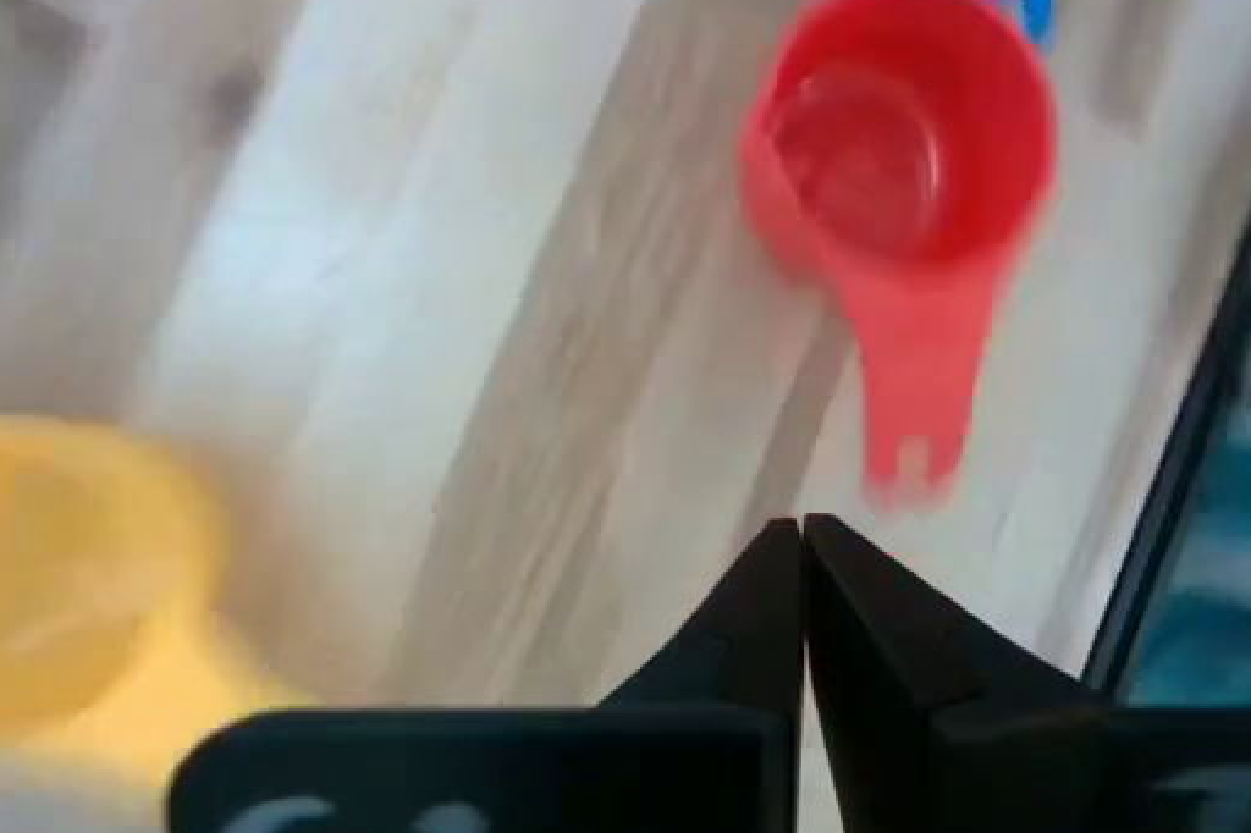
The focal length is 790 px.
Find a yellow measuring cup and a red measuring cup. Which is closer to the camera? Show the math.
Yellow measuring cup: pixel (96, 672), depth ≈ 20.0 cm
Red measuring cup: pixel (900, 123), depth ≈ 26.3 cm
Comparison: 20.0 < 26.3
Closer: yellow measuring cup
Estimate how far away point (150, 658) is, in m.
0.186
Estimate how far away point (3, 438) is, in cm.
18.2
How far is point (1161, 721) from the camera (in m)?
0.035
